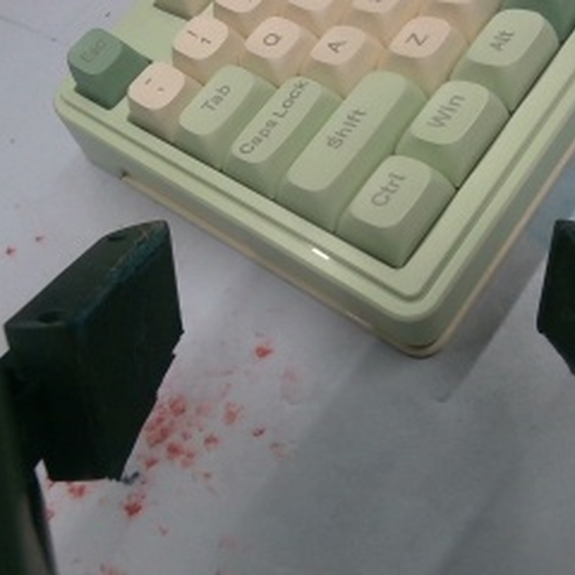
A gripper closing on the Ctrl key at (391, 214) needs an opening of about 17 millimeters.
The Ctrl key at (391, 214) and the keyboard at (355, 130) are 25 millimeters apart.
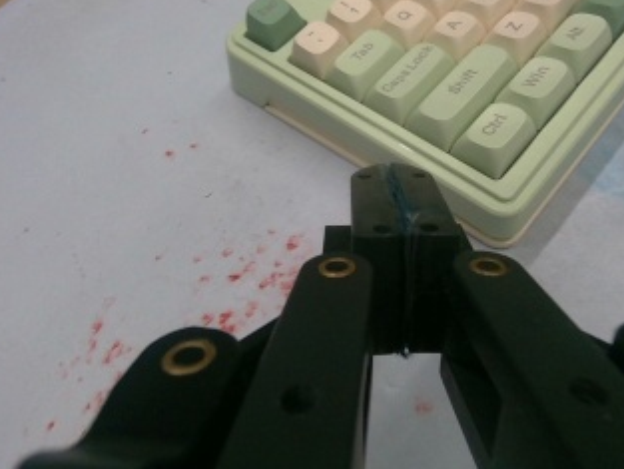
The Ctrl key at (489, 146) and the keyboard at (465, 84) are 26 millimeters apart.
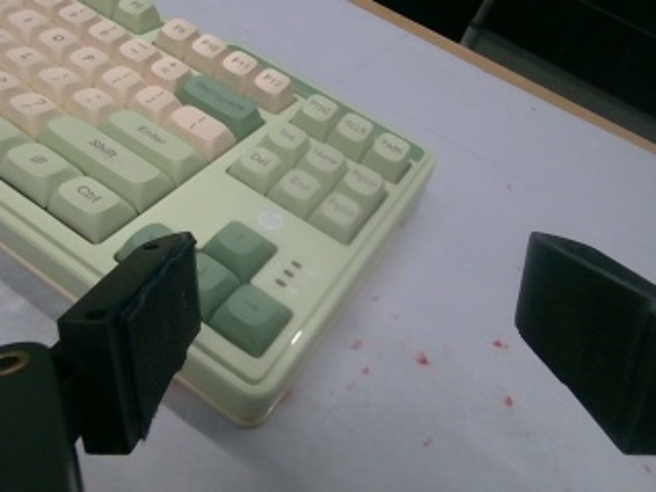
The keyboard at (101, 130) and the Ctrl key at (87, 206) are 45 millimeters apart.
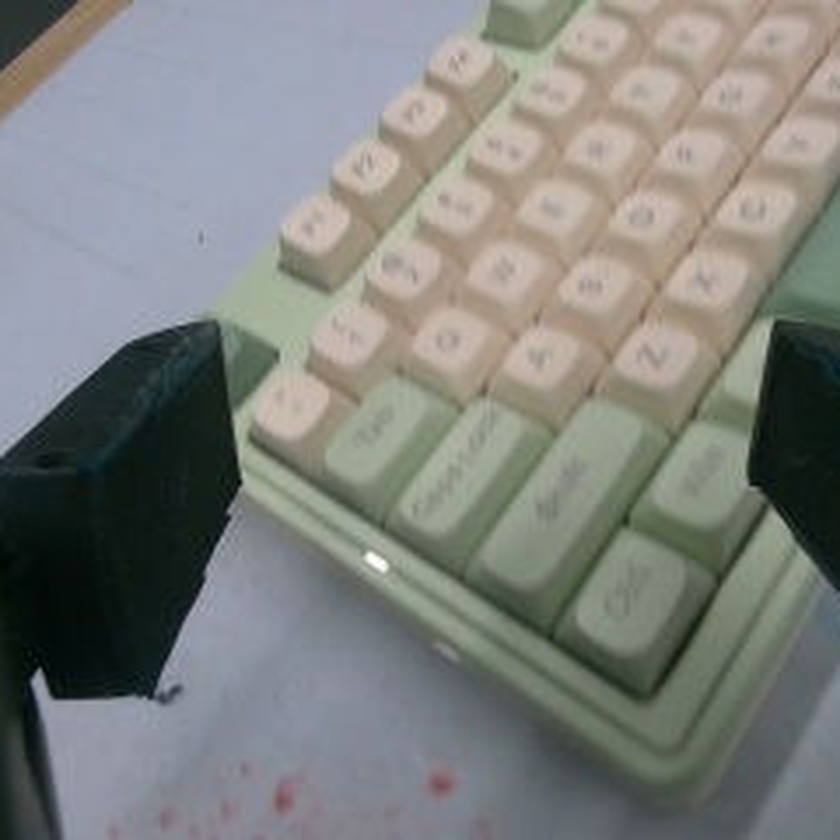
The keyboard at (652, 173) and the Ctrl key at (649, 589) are 90 millimeters apart.
